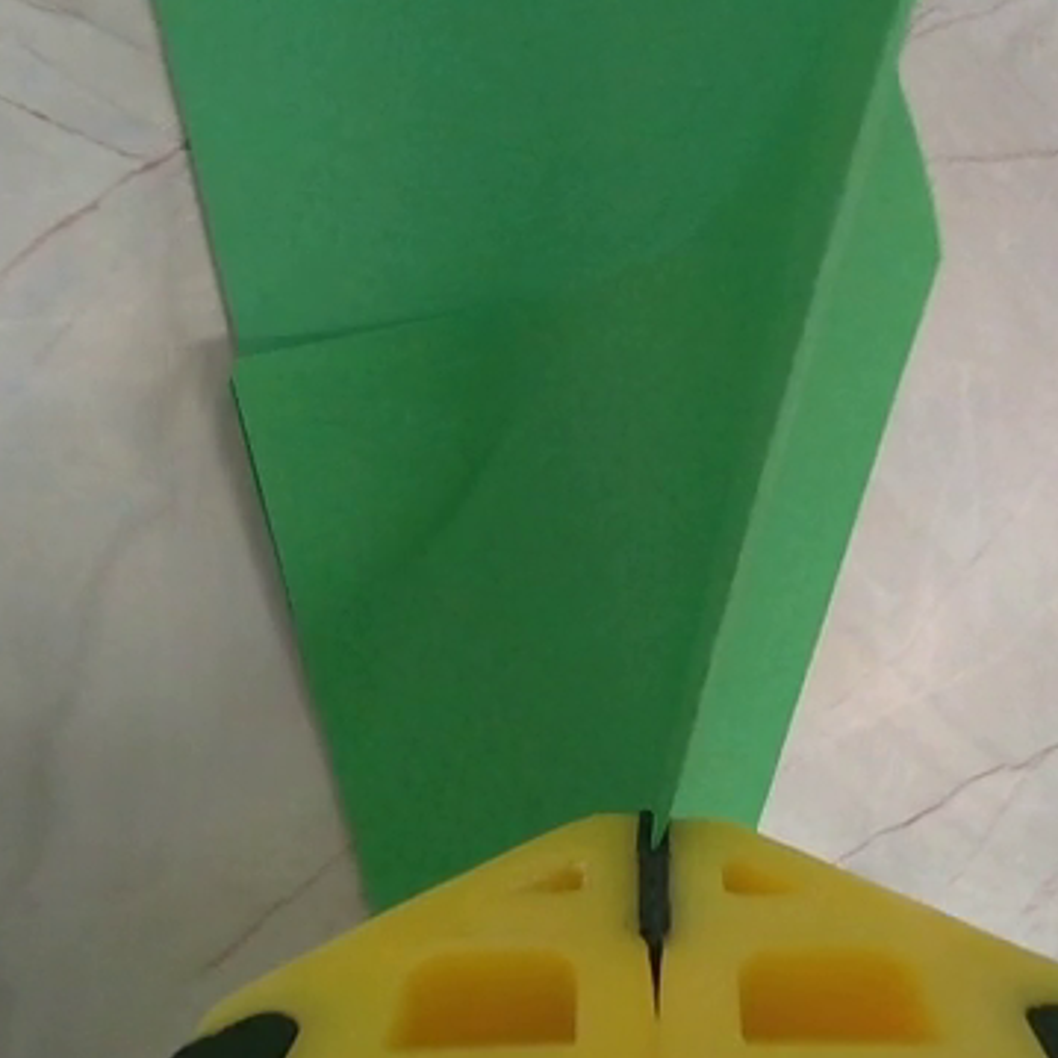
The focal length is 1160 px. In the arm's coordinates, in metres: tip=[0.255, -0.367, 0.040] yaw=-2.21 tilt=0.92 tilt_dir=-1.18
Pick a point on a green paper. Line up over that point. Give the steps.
Green paper: at (529, 16)
Going straight down, the gripper lands at: (526, 874)
Offset right in the picture ~ -0.004 m
Offset up in the picture ~ 0.091 m
Picture right, in the arm's axes = (cos(yaw), sin(yaw)) = (cos(-2.21), sin(-2.21)) = (-0.597, -0.803)
Picture up, in the arm's axes = (-sin(yaw), cos(yaw)) = (0.803, -0.597)
Move = offset right * picture right + offset up * picture up = -0.004 * (-0.597, -0.803) + 0.091 * (0.803, -0.597) = (0.075, -0.051) m
Goal = tip + move = (0.255, -0.367) + (0.075, -0.051) = (0.330, -0.418) m
Length of the move = sqrt(0.075**2 + (-0.051)**2) = 0.091 m
Lined up before moving (within 0.02 m)? 0.091 >= 0.02, so no
